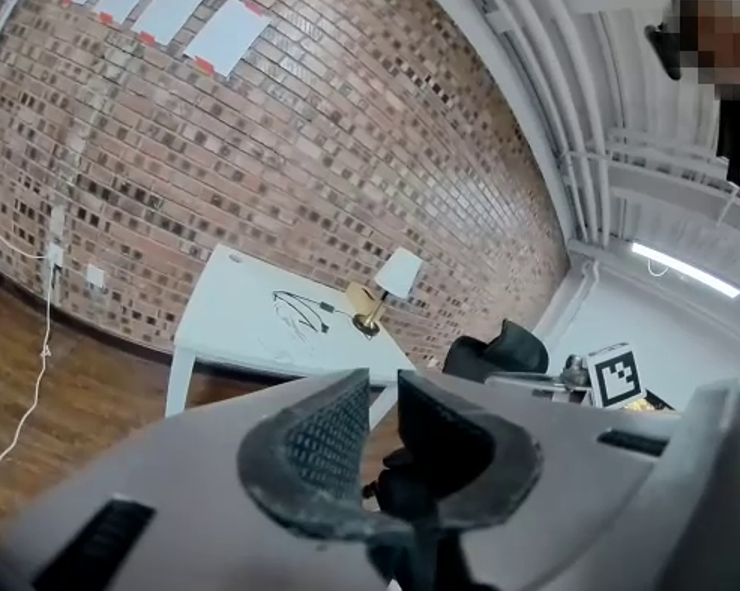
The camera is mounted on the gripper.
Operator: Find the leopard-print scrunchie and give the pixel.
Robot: I'd need a view that shows the leopard-print scrunchie, and this one doesn't.
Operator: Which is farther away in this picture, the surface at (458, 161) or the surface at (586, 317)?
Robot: Farther: the surface at (586, 317)
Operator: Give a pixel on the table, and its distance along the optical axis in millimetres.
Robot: (245, 324), 565 millimeters
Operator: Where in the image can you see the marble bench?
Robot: I'd need a view that shows the marble bench, and this one doesn't.
